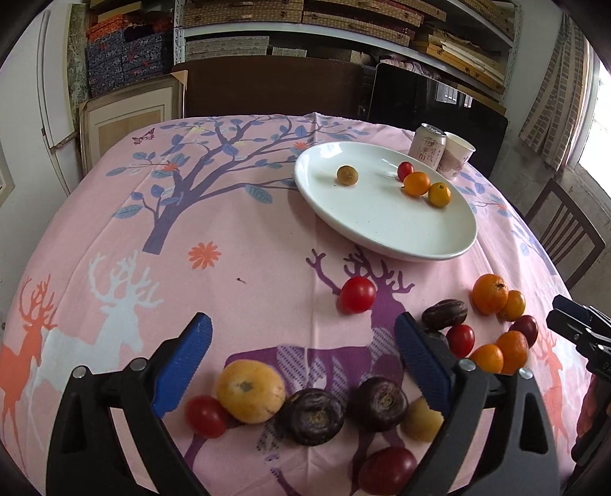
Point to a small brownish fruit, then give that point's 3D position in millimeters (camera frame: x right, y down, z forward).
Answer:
(347, 175), at (56, -97, 303)

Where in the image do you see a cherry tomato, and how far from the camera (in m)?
(405, 170), 0.334 m

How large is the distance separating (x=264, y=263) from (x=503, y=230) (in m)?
0.401

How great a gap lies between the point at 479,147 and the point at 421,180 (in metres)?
1.268

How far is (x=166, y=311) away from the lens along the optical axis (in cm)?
16.9

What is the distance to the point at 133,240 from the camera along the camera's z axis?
21.1 cm

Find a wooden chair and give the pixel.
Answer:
[564, 237]

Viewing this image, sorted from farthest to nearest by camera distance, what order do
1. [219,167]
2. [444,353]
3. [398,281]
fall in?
[219,167], [398,281], [444,353]

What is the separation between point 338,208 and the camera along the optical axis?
27.7 centimetres

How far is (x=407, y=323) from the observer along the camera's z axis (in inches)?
3.91

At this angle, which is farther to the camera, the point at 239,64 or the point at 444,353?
the point at 239,64

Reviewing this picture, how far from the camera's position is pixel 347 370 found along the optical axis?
16.0 centimetres

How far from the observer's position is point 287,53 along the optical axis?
82.6cm

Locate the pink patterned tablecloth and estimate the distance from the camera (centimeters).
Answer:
(190, 229), 23.3 centimeters

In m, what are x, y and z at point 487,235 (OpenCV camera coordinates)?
(0.294, -0.021, 0.300)

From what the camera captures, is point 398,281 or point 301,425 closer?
point 301,425

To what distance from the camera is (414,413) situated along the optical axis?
123 millimetres

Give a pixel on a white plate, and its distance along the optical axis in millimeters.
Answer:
[383, 225], 268 millimeters

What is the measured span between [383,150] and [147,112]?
3.476 feet

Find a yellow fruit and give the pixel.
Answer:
(251, 391)

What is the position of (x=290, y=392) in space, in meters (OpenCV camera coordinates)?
(-0.011, 0.102, 0.145)

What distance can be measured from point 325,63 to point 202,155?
88.7 centimetres

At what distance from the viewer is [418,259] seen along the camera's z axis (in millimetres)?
204
